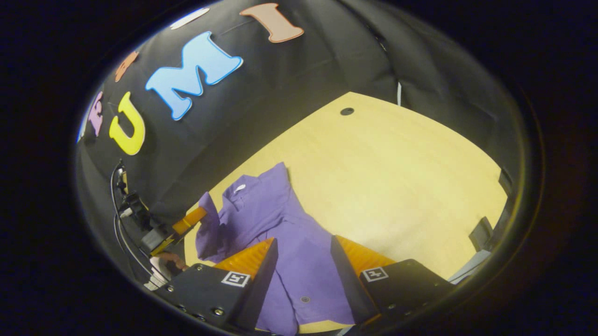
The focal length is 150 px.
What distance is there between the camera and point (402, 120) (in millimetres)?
345

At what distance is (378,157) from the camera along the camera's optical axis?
1.059 feet

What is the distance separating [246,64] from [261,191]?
1.657 ft

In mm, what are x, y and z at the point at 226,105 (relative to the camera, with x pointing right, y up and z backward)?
(-272, 279, -461)

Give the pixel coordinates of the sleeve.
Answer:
(206,231)

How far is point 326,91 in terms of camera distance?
1.832 ft

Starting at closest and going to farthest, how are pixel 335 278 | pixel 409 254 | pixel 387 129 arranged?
pixel 409 254 < pixel 335 278 < pixel 387 129

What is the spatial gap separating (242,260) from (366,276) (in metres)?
0.09

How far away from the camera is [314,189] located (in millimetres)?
364

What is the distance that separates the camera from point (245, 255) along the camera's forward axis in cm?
10.3

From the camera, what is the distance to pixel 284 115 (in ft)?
1.89

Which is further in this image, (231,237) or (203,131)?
(203,131)

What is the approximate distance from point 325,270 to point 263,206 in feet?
0.80

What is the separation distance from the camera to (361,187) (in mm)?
301

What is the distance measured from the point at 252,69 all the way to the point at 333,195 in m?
0.54

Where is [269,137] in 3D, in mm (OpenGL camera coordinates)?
(-129, 167, -626)

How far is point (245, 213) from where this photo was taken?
418 mm

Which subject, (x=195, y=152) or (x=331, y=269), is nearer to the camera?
(x=331, y=269)
